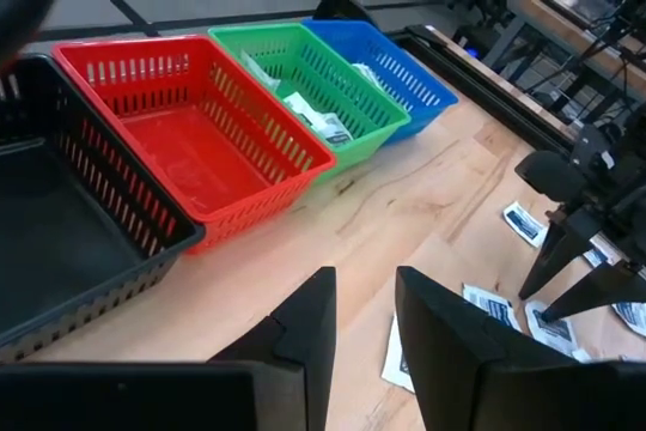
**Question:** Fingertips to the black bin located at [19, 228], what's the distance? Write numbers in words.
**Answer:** Eight inches

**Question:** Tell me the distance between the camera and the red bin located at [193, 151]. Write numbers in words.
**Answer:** Twelve inches

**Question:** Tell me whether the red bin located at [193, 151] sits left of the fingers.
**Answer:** Yes

